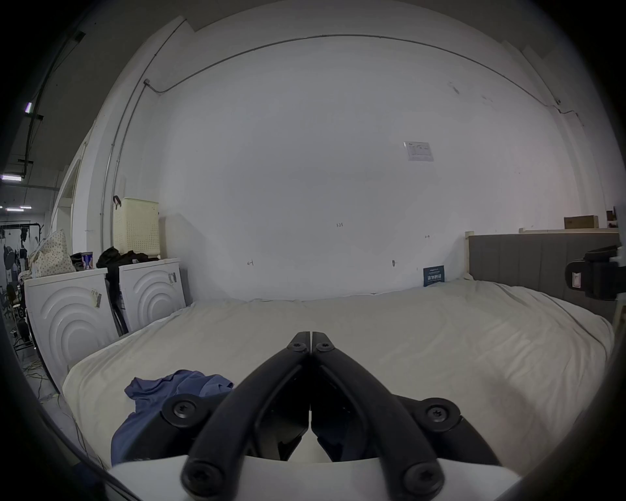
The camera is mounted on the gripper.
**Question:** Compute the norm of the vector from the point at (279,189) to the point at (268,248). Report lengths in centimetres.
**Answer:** 38 centimetres

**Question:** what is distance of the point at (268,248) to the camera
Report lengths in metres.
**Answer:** 1.14 metres

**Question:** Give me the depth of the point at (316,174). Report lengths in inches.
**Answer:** 44 inches

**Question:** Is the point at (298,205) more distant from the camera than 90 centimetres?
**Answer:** yes

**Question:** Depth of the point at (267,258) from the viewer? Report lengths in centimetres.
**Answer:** 115 centimetres

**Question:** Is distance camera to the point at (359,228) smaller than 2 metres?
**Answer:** yes

